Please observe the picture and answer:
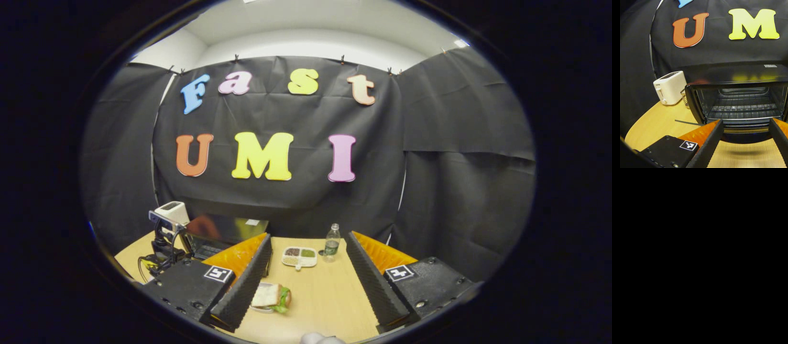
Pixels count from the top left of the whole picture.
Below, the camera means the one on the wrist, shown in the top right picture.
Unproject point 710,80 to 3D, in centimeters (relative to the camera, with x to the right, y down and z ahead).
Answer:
(1.5, -0.8, 23.9)

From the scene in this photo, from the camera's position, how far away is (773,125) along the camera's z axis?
0.096m

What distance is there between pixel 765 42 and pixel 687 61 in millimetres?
503

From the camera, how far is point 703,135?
0.105 m

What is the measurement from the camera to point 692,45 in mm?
596

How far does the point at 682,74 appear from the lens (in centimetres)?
57.9

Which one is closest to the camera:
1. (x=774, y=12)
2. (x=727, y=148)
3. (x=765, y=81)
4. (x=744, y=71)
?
(x=765, y=81)

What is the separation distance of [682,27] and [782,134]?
2.555 feet

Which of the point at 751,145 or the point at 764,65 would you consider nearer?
the point at 751,145

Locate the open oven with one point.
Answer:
(745, 98)

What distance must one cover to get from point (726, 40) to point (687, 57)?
279mm

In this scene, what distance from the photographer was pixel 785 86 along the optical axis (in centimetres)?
15.3

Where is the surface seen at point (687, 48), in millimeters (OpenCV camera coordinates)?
(-125, -258, 612)

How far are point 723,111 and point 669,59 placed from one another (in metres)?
0.597

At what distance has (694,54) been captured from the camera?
606 mm

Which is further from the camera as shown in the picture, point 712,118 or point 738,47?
point 738,47

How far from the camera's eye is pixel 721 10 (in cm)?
47.1

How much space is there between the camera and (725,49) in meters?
0.531
